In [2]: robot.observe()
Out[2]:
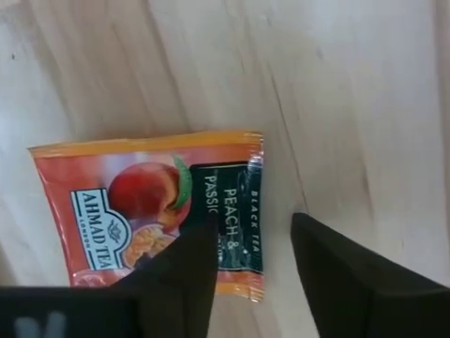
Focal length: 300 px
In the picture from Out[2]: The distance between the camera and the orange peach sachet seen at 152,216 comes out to 0.10 m.
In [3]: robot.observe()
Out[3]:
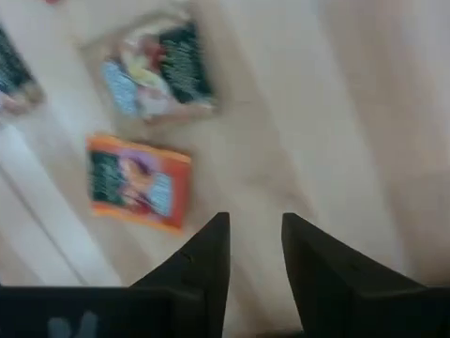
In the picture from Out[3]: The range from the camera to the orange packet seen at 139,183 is 0.22 m.
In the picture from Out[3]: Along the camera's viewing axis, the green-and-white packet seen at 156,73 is 0.19 m out.
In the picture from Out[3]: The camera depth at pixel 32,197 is 0.25 m.
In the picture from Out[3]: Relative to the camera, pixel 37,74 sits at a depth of 0.21 m.
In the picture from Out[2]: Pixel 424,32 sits 0.08 m from the camera.
